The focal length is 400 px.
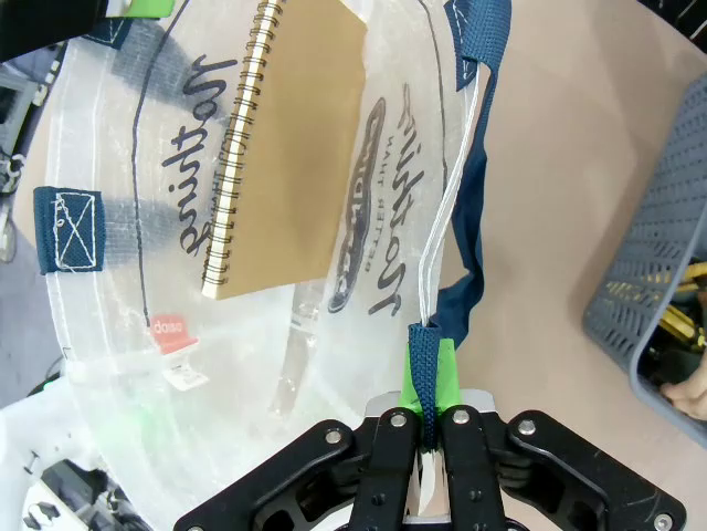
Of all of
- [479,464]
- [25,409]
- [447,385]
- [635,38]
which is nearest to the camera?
[479,464]

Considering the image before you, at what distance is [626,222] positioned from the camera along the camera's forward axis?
0.996 ft

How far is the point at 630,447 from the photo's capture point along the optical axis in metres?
0.30

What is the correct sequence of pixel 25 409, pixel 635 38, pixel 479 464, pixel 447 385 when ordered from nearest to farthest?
pixel 479 464 < pixel 447 385 < pixel 635 38 < pixel 25 409

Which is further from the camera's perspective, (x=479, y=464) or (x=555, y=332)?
(x=555, y=332)

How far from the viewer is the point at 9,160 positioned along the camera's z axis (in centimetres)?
118.7

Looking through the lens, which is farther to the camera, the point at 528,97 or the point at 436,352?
the point at 528,97

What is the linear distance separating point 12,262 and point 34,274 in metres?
0.21

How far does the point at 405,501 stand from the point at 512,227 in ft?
0.97

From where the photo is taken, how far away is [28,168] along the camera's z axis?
44.6cm

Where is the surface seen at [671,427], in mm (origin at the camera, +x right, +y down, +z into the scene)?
(327, 152, 293)

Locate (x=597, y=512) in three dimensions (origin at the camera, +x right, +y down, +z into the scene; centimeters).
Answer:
(5.7, 5.3, 6.8)

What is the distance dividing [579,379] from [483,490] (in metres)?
0.31

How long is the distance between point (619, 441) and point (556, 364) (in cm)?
11.5

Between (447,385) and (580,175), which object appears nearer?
(447,385)

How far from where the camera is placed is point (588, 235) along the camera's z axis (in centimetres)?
31.3

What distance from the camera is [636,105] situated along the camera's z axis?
295mm

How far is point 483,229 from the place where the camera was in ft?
1.09

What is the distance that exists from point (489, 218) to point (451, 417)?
0.26 m

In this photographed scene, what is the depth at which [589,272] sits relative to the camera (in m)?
0.31

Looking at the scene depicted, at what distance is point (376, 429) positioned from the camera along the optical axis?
10.2 centimetres

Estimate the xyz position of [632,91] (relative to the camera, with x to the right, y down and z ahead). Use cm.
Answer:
(27.9, -18.2, 29.5)

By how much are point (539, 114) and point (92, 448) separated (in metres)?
0.72
